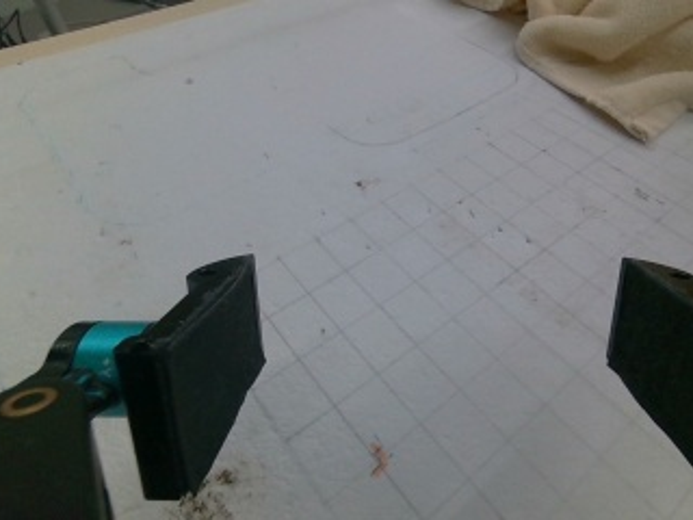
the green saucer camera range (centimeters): Green saucer not found
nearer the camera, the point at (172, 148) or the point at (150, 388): point at (150, 388)
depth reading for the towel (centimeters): 28.8
